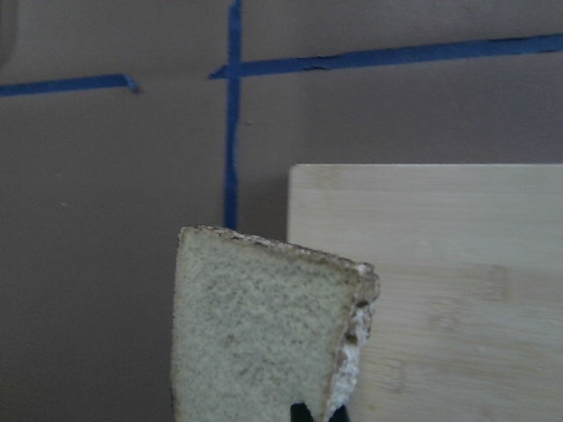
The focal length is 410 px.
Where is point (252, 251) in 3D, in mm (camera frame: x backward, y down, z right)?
(-128, 13, -10)

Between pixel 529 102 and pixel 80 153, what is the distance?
311 mm

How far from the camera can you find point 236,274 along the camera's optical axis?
0.427ft

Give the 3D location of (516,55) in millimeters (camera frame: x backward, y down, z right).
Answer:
(-232, -88, 134)

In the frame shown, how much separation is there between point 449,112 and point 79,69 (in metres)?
0.28

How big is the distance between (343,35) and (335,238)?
131mm

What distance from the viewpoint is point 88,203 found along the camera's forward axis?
12.36 inches

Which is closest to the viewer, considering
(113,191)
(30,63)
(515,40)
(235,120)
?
(515,40)

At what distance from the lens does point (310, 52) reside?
0.27 metres

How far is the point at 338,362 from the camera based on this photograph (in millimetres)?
115

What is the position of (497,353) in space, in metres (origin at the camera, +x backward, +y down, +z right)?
(-0.211, 0.075, 0.112)

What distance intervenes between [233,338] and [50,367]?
26.5 centimetres

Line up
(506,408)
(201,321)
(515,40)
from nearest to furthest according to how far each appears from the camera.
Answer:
1. (201,321)
2. (506,408)
3. (515,40)

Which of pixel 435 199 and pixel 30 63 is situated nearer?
pixel 435 199

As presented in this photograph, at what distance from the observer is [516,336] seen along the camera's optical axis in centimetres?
20.9

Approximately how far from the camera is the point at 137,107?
30.4 centimetres

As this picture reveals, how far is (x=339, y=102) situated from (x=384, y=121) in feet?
0.10

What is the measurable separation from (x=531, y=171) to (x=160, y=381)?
0.895 feet

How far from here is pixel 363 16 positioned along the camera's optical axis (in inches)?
10.16

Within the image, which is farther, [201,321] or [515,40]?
[515,40]

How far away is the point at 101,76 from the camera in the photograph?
31.5 centimetres

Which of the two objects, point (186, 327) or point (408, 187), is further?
point (408, 187)

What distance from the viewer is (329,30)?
0.866ft
